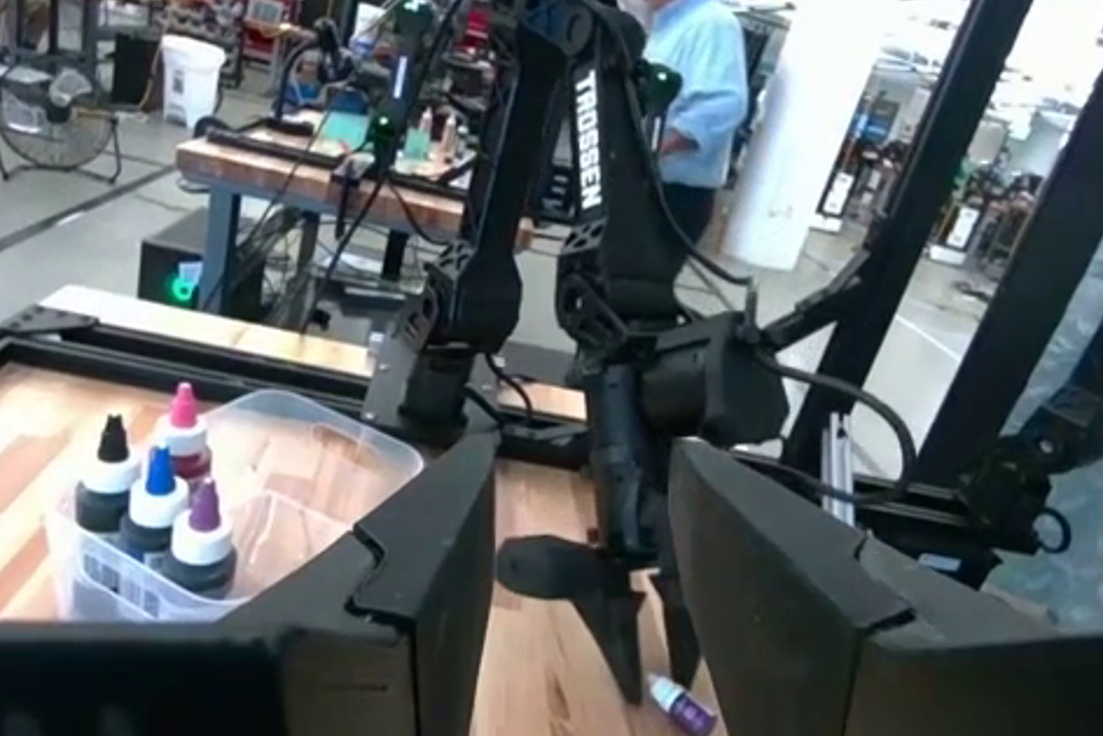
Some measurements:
how big is the dark food coloring bottle at 199,568 lengthwise
[centimetres] Tell me briefly.
About 4.3cm.
Before I do anything, I need to know how wide the dark food coloring bottle at 199,568 is. [centimetres] Tell me briefly.
About 2.8cm.
what is distance of the white cap at 153,510 to the camera
[centimetres] Tell me briefly.
38.2cm from the camera.
Let me know the depth of the dark food coloring bottle at 199,568. [centimetres] Tell me briefly.
36.4cm.
